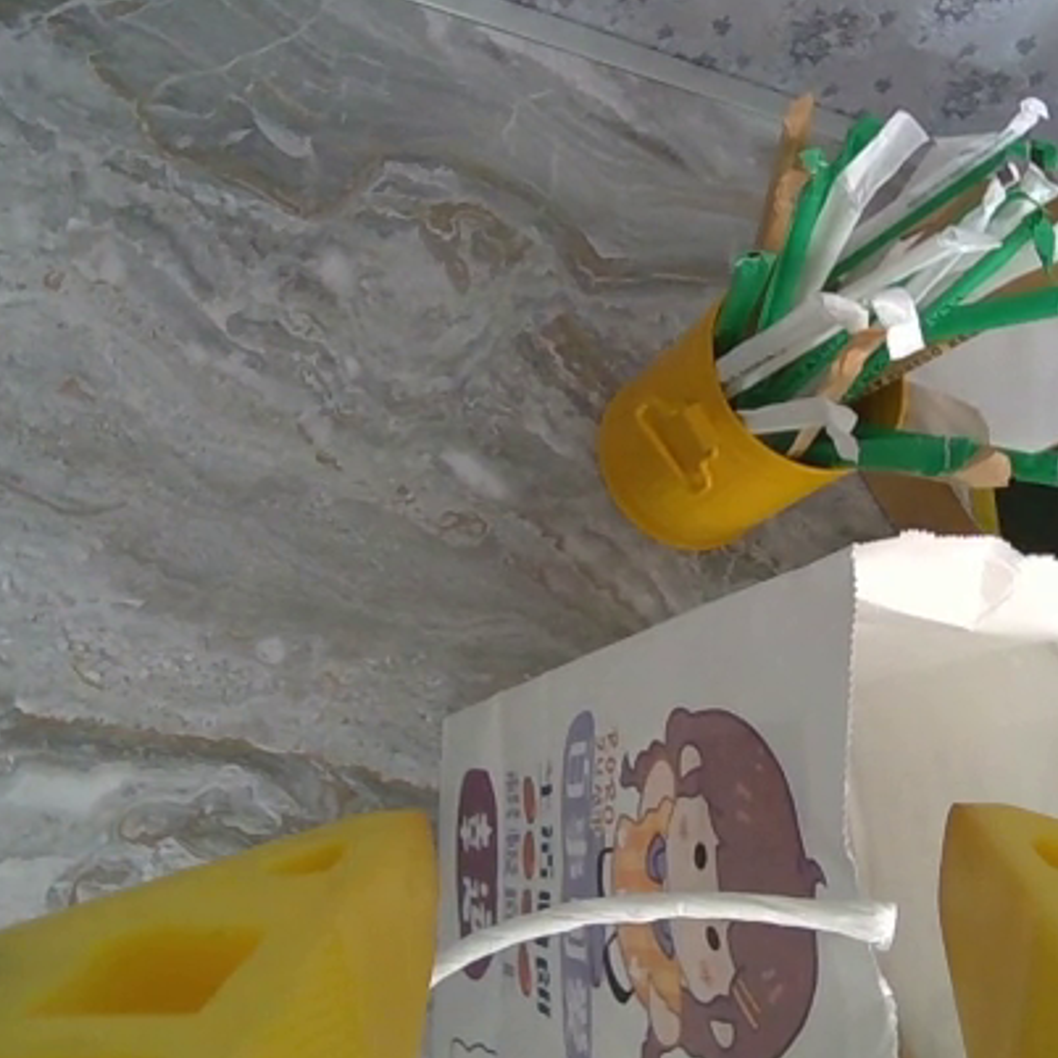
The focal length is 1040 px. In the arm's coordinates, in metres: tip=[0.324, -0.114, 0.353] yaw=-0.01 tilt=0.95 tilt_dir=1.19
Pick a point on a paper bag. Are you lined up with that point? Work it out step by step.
Paper bag: at (777, 740)
Where the gripper would land if lowered straight down: (267, 909)
Gap right in the image ≈ 0.062 m
Gap up in the image ≈ 0.029 m
Image right, in the arm's axes = (cos(yaw), sin(yaw)) = (cos(-0.01), sin(-0.01)) = (1.000, -0.010)
Image up, in the arm's axes = (-sin(yaw), cos(yaw)) = (0.010, 1.000)
Move = gap right × image right + gap up × image up = 0.062 × (1.000, -0.010) + 0.029 × (0.010, 1.000) = (0.062, 0.028) m
New position = tip + move = (0.324, -0.114) + (0.062, 0.028) = (0.386, -0.086) m
Length of the move = √(0.062² + 0.028²) = 0.068 m
Lined up (within 0.02 m)? 0.068 ≥ 0.02, so no
